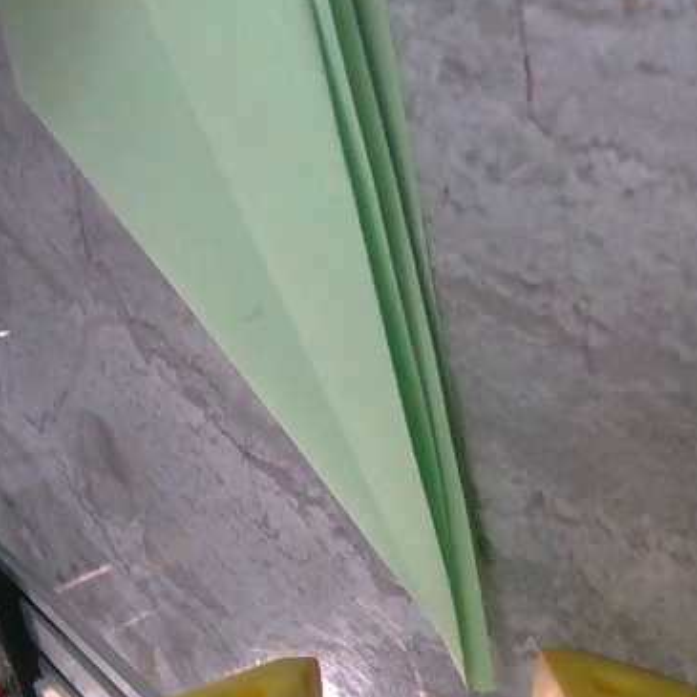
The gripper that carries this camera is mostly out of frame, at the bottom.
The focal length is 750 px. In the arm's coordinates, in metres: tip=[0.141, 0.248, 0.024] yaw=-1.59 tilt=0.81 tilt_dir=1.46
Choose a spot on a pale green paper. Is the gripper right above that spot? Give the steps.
Pale green paper: pixel (214, 83)
Where the gripper would land: (482, 653)
Error right in the picture ≈ -0.048 m
Error up in the picture ≈ 0.072 m
Picture right, in the arm's axes = (cos(yaw), sin(yaw)) = (cos(-1.59), sin(-1.59)) = (-0.019, -1.000)
Picture up, in the arm's axes = (-sin(yaw), cos(yaw)) = (1.000, -0.019)
Move = error right × picture right + error up × picture up = -0.048 × (-0.019, -1.000) + 0.072 × (1.000, -0.019) = (0.073, 0.047) m
Target = tip + move = (0.141, 0.248) + (0.073, 0.047) = (0.214, 0.295) m
Distance to move = √(0.073² + 0.047²) = 0.087 m
Lined up (within 0.02 m)? 0.087 ≥ 0.02, so no
